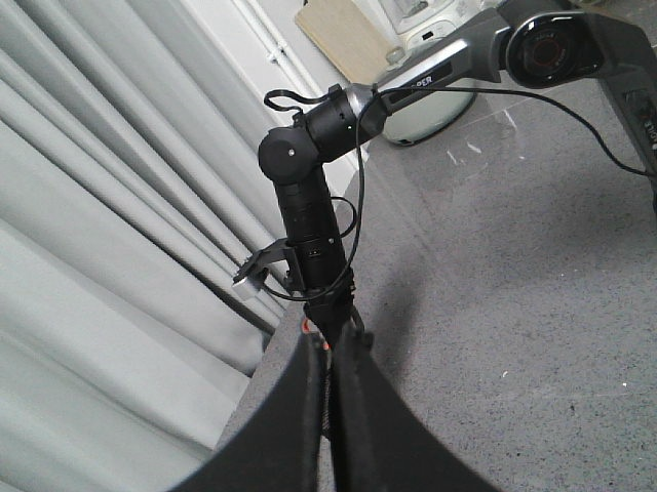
Say the depth of point (330, 220). In millimeters, please. 515 mm
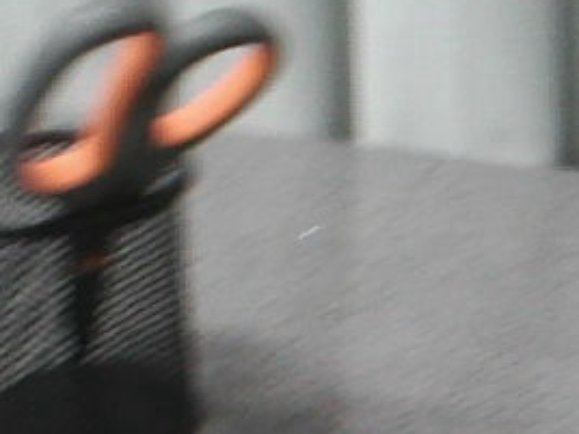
Say the depth of point (240, 139). In millimeters, please. 695 mm
